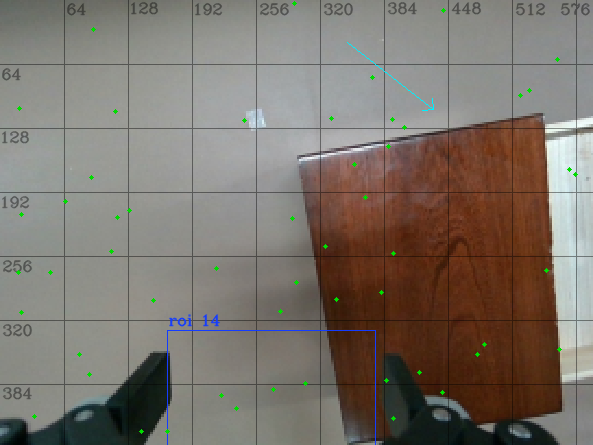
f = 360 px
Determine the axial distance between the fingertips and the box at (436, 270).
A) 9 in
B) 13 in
A
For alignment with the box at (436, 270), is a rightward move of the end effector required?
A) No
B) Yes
B
